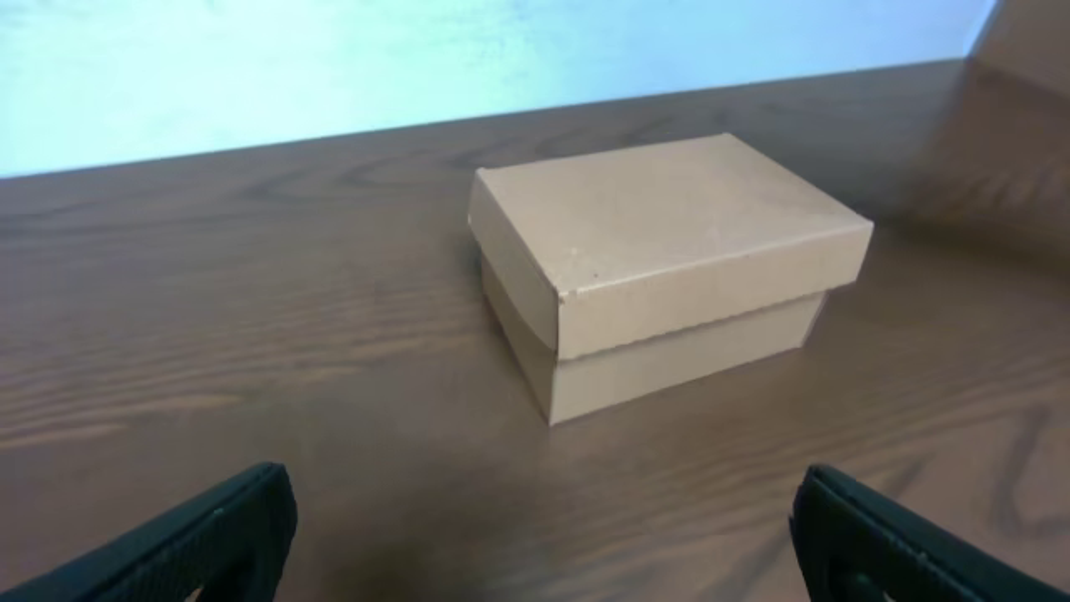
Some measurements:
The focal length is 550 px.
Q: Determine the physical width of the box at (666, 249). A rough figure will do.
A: 16 cm
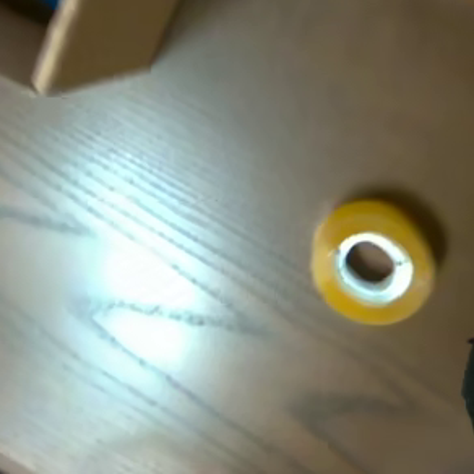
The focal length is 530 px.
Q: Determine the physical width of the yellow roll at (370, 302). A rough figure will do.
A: 6 cm
